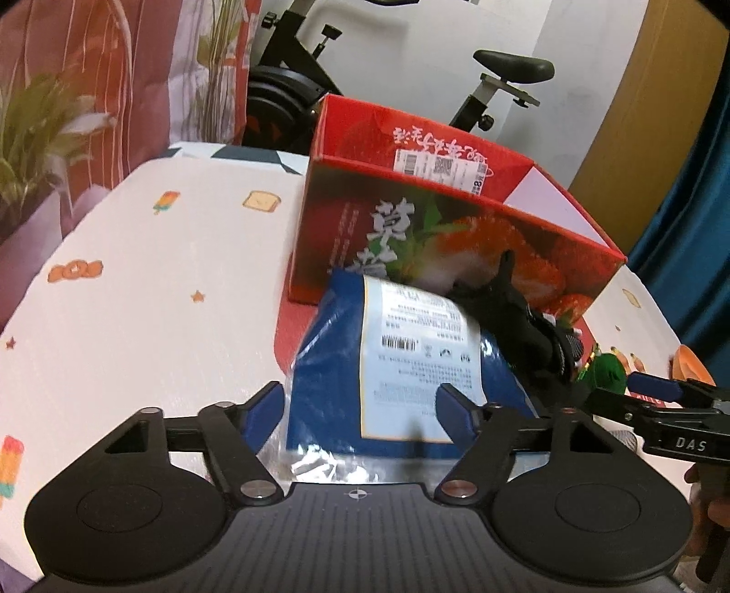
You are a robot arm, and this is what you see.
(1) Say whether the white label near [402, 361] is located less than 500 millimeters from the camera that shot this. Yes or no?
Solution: Yes
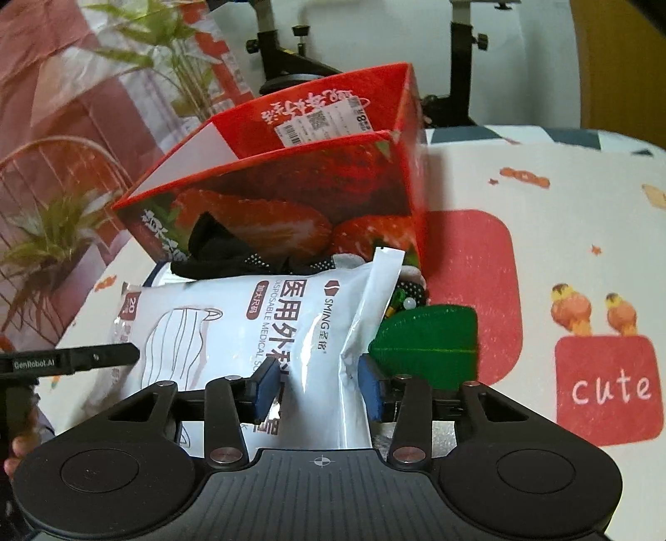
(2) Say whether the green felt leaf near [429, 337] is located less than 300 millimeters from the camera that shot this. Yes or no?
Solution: Yes
